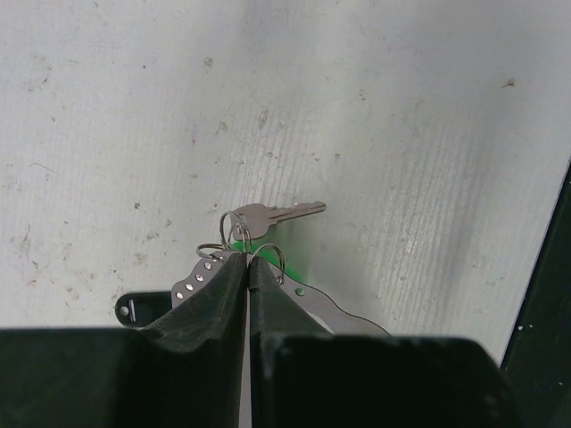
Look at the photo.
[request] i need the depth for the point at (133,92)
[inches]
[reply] 8.8 in.
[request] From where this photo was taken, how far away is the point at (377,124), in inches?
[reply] 8.2 in.
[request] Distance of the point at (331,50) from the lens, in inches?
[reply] 8.1 in.
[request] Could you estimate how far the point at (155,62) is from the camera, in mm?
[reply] 219 mm.
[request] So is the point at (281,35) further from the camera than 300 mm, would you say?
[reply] No.
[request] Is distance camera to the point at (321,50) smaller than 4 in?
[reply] No.
